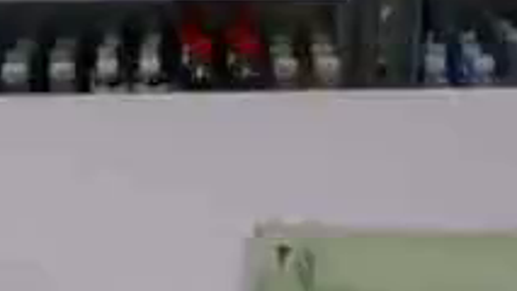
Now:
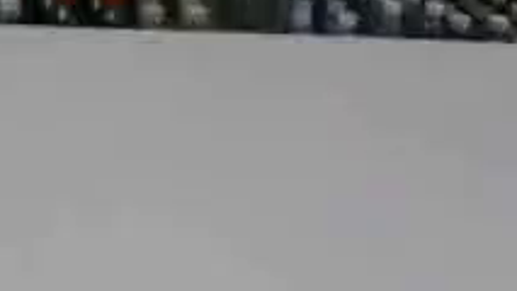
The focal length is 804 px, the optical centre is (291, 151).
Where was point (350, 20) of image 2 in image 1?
[486, 63]
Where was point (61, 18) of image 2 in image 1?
[198, 76]
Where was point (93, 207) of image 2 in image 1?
[231, 281]
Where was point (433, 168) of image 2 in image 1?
out of view
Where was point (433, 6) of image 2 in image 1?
out of view
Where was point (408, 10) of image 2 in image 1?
out of view
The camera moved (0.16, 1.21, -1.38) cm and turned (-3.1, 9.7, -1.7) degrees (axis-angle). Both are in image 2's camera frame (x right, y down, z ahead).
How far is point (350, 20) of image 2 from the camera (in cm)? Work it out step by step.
Match in image 1: (486, 63)
Lens distortion: small
Corrected for the turn = (486, 63) rotated by (3.1, -9.7, 1.7) degrees = (350, 25)
Parallax in y = 25 − 20 = 5 px, too small to triangulate
Depth by eye ≈ 140.9 cm
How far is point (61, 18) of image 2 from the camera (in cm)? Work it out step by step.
Match in image 1: (198, 76)
Lens distortion: small
Corrected for the turn = (198, 76) rotated by (3.1, -9.7, 1.7) degrees = (58, 23)
Parallax in y = 23 − 18 = 5 px, too small to triangulate
Depth by eye ≈ 127.0 cm
